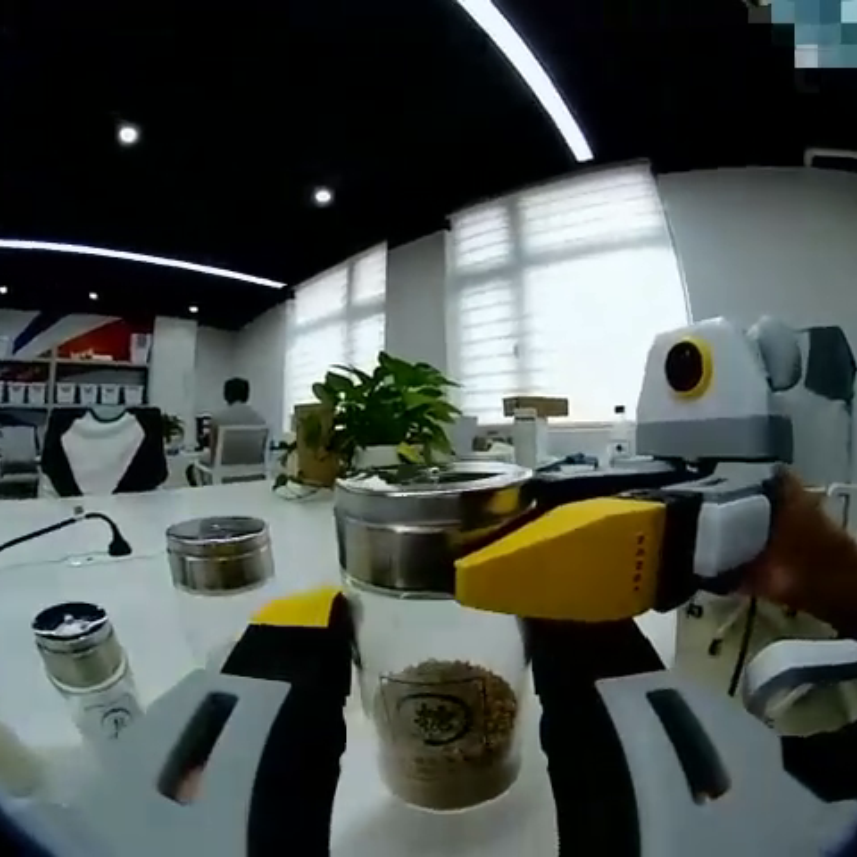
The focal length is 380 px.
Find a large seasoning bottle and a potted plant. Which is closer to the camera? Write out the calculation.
Large seasoning bottle: at (441, 665), depth ≈ 7.7 cm
Potted plant: at (382, 418), depth ≈ 87.4 cm
Depths: 7.7 < 87.4
Answer: large seasoning bottle
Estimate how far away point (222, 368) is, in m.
4.700
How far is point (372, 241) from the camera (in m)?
3.233
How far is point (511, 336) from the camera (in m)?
2.482
